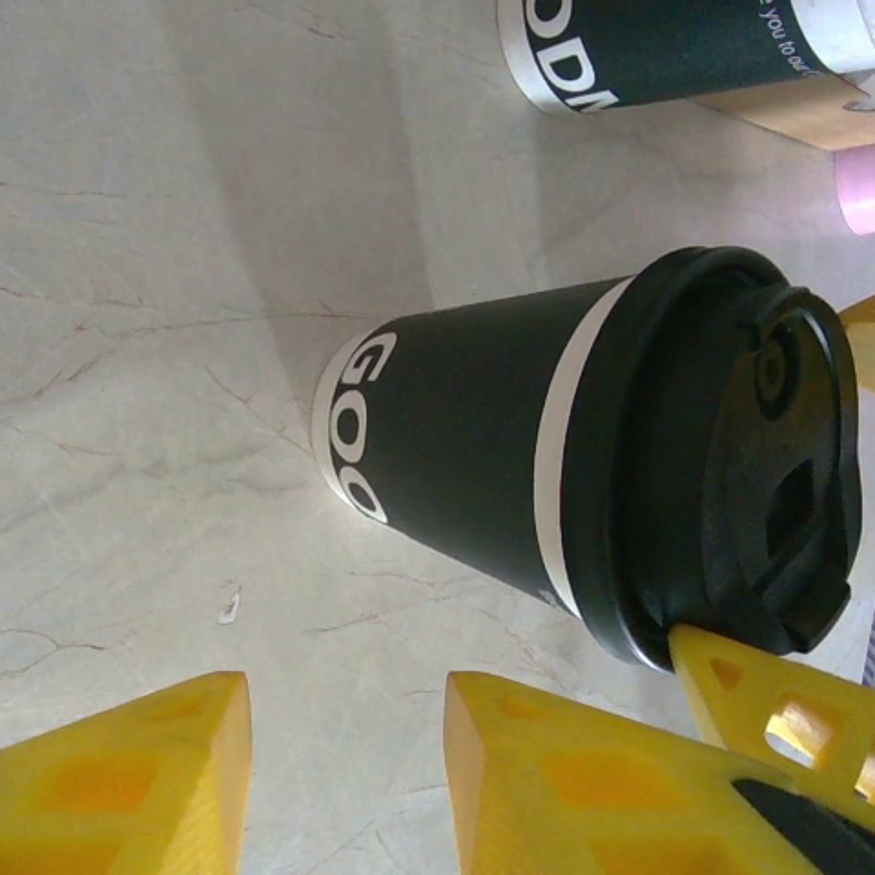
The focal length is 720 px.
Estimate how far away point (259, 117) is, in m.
0.20
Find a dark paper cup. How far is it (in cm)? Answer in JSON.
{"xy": [629, 447], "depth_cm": 12.4}
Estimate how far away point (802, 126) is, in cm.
36.4
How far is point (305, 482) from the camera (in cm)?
21.9
